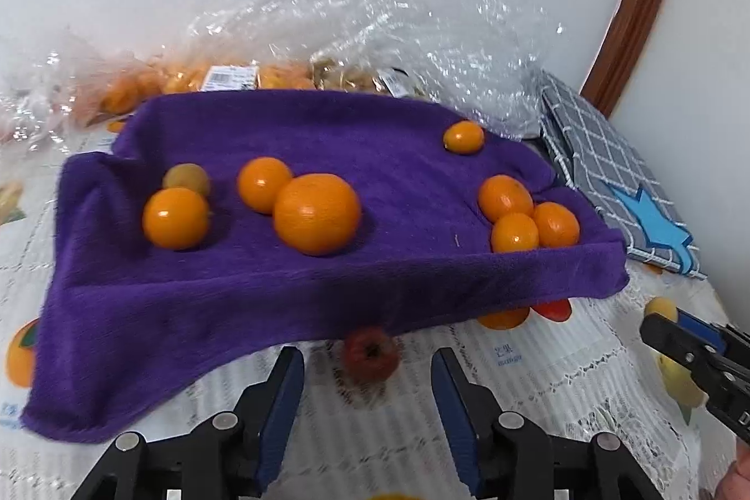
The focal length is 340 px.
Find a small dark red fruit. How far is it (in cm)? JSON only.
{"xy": [371, 358], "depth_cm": 12.9}
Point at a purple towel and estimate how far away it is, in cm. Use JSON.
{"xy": [137, 320], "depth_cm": 9.8}
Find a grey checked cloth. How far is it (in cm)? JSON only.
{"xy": [595, 160], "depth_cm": 34.7}
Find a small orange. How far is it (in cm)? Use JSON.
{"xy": [263, 178], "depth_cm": 17.4}
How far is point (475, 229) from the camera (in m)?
0.222
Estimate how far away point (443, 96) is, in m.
0.300
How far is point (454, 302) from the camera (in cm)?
15.7
